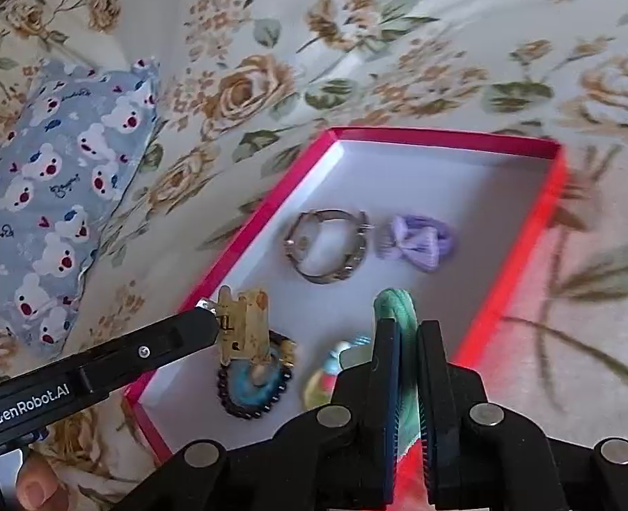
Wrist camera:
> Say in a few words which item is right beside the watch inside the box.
The purple bow
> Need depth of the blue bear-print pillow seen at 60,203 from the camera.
Approximately 596 mm.
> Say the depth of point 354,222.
Approximately 301 mm.
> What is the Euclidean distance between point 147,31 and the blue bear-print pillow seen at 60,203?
Approximately 328 mm.
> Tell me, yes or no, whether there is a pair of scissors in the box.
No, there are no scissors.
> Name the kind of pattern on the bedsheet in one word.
Floral
